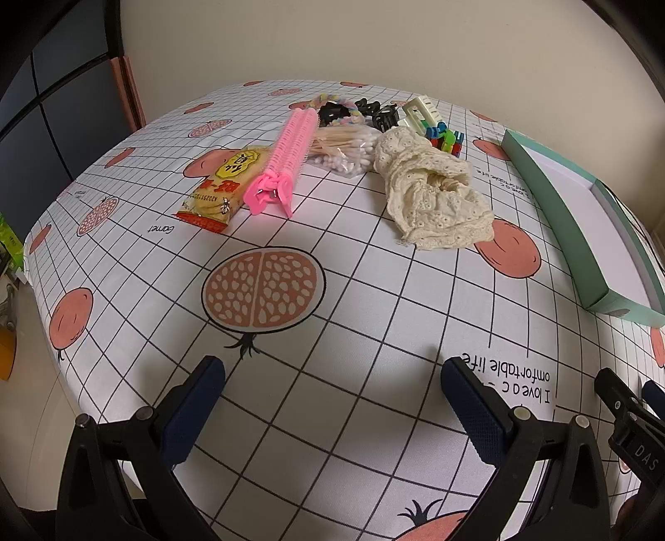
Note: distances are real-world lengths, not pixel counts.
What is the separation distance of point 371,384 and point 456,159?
15.9 cm

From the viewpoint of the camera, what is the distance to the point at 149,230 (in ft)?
0.56

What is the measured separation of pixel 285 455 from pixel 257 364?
4.5 centimetres

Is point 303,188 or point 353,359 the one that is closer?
point 353,359

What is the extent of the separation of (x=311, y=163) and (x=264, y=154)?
0.05 metres

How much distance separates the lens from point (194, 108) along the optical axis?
411mm

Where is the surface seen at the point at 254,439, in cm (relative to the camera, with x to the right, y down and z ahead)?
(-3.4, 6.7, 9.4)

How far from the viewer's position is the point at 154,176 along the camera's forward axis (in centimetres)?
22.7

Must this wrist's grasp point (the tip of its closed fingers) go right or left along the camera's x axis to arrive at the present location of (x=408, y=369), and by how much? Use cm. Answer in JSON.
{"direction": "right", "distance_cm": 3.7}

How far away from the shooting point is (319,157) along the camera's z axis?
0.21 metres

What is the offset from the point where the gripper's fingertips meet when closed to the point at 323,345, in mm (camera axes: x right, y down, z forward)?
(-4, -7, -11)

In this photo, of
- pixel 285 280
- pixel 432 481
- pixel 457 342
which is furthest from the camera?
pixel 285 280

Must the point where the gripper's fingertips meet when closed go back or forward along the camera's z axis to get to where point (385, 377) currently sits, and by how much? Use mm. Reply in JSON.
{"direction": "back", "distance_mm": 20}

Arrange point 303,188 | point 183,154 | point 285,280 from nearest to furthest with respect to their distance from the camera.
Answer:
point 285,280
point 303,188
point 183,154

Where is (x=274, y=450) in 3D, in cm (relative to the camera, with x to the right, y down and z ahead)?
(-2.4, 7.0, 9.1)

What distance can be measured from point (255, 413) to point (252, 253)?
3.70 inches

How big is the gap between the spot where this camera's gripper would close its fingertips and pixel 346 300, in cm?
2.9

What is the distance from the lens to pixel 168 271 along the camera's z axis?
146mm

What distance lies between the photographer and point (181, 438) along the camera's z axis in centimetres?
6.2

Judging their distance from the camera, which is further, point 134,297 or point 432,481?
point 134,297

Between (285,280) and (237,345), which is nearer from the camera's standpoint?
(237,345)

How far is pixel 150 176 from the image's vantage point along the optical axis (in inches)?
8.97

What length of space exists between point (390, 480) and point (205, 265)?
155 millimetres

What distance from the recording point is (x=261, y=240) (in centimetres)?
15.9

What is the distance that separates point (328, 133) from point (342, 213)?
87 millimetres

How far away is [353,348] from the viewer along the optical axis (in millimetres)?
119

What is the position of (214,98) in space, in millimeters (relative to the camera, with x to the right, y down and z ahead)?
(-282, -456, 447)
